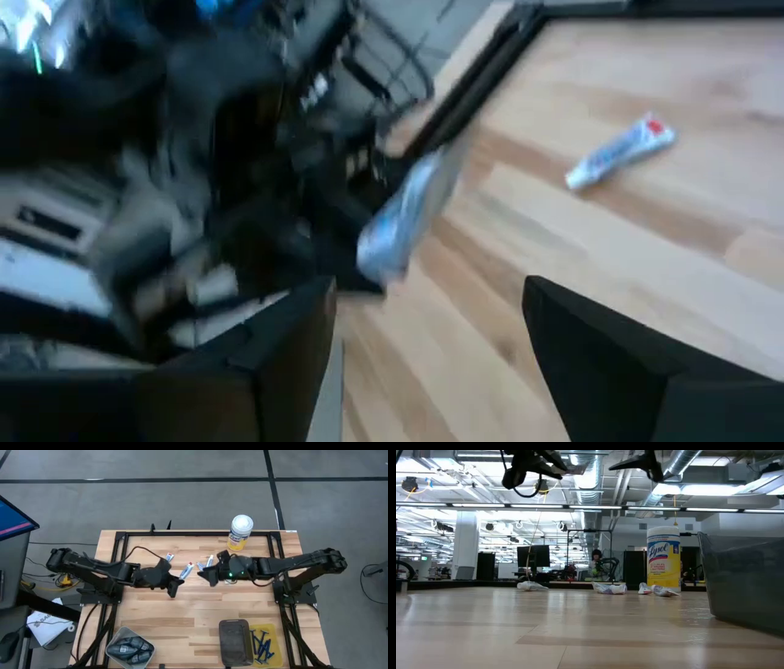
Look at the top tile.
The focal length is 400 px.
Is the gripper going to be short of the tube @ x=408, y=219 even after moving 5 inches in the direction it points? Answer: no
